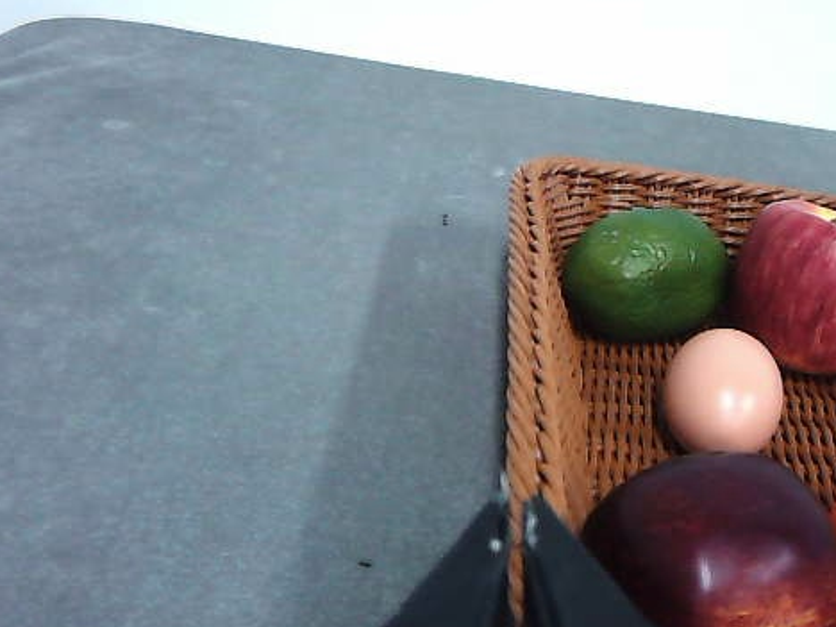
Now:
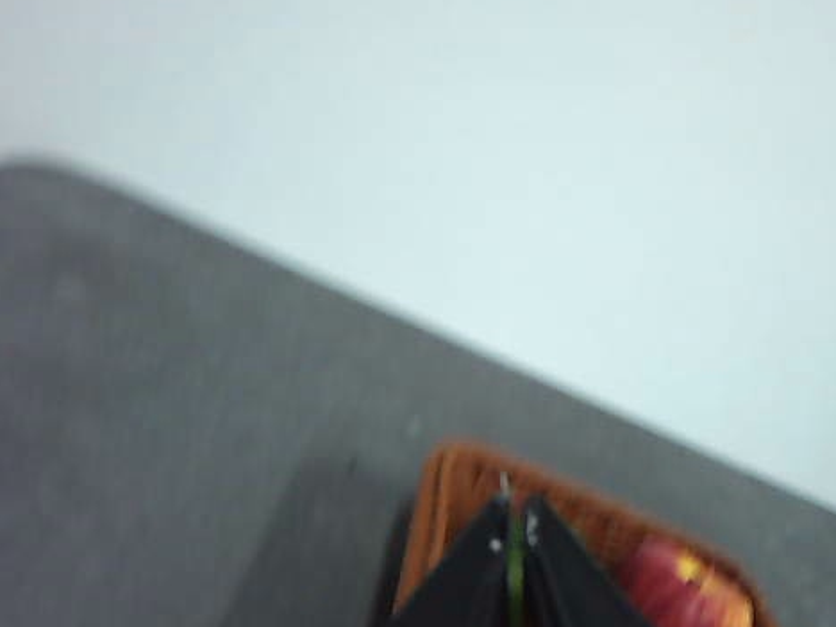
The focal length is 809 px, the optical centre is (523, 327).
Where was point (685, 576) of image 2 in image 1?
[825, 219]
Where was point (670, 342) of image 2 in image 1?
[758, 13]
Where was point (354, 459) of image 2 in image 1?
[445, 213]
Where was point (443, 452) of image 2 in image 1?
[526, 171]
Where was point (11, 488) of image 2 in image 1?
[112, 302]
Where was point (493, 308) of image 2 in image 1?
[552, 34]
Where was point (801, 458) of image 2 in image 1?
out of view
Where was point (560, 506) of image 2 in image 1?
[668, 192]
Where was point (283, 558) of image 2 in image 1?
[397, 310]
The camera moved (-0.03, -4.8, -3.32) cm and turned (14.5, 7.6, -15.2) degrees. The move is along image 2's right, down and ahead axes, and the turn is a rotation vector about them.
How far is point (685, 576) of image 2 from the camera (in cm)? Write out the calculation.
Match in image 1: (825, 219)
Lens distortion: small
Corrected for the turn = (825, 219) rotated by (-14.5, -7.6, 15.2) degrees = (701, 490)
Parallax in y = 490 - 576 = -86 px
Pixels from centre = 490 - 327 = 163 px
Depth = (focal length * move down - pixels from centre * move ahead) / parallax = (809 * (-4.8) - 163 * (-3.32)) / (-86) = (-3883.2 - (-541.16)) / (-86) = -3342.04 / (-86) = 38.9 cm
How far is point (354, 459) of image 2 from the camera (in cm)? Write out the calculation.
Match in image 1: (445, 213)
Lens distortion: small
Corrected for the turn = (445, 213) rotated by (-14.5, -7.6, 15.2) degrees = (342, 385)
Parallax in y = 385 - 459 = -74 px
Pixels from centre = 385 - 327 = 58 px
Depth = (focal length * move down - pixels from centre * move ahead) / parallax = (809 * (-4.8) - 58 * (-3.32)) / (-74) = (-3883.2 - (-192.56)) / (-74) = -3690.64 / (-74) = 49.9 cm
